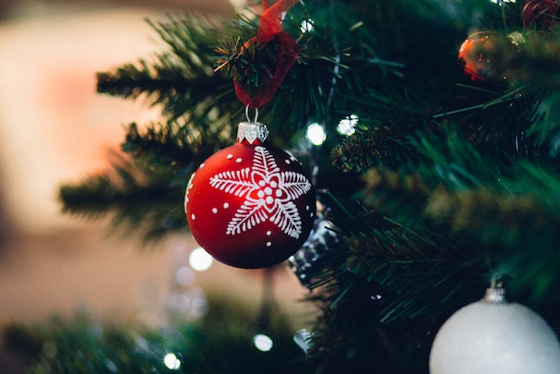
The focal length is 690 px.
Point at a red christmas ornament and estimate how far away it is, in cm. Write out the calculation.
Pixel: (251, 201)
Opposite edges: (249, 268), (251, 122)
Span in pixels = sqrt((251 - 249)^2 + (268 - 122)^2) = 146 px
Physical span: about 8.0 cm
Distance from the camera = focal length * physical span / span in pixels = 690 * 8.0 / 146 = 37.8 cm
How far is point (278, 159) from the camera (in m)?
0.390
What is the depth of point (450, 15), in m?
0.452
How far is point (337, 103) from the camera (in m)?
0.422
